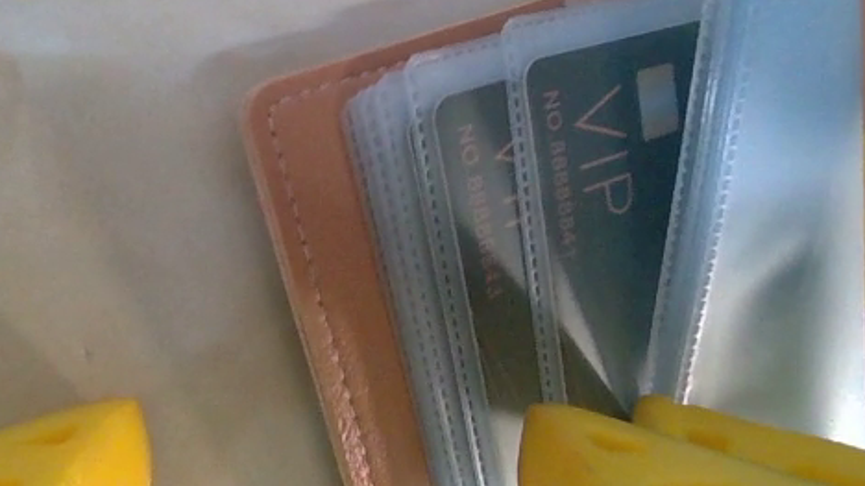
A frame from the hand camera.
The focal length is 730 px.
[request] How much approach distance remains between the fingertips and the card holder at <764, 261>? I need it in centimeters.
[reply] Approximately 2.4 cm.
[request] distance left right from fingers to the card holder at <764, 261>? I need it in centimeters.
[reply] Close to 6.6 cm right.
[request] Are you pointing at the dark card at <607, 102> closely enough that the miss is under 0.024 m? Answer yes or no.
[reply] no
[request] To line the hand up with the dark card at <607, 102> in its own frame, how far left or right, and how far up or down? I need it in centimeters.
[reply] Move 4.2 cm right and 3.3 cm up.
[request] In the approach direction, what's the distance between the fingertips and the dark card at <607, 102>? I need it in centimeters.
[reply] Roughly 3.6 cm ahead of the tips.
